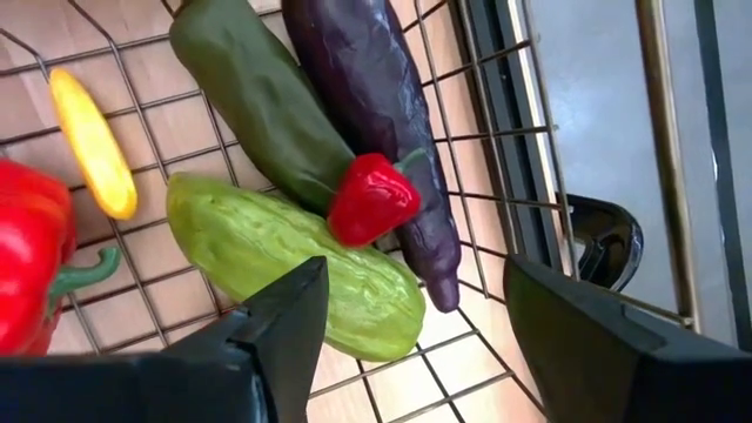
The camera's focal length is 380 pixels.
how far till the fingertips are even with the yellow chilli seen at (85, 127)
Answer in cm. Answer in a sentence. Projected onto the approach axis, the distance from the fingertips to the yellow chilli seen at (85, 127) comes to 6.2 centimeters.
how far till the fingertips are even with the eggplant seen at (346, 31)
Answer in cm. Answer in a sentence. Projected onto the approach axis, the distance from the fingertips to the eggplant seen at (346, 31) comes to 6.4 centimeters.
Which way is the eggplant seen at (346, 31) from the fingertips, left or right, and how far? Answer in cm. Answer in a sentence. The horizontal offset in the image from the tool tip to the eggplant seen at (346, 31) is 2.1 centimeters to the left.
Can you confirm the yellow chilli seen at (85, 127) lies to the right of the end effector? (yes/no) no
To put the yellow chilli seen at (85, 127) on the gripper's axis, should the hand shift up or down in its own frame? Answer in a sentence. To aim directly at the yellow chilli seen at (85, 127), the end effector must shift, in its own frame, up.
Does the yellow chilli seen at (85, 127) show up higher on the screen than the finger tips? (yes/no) Yes.
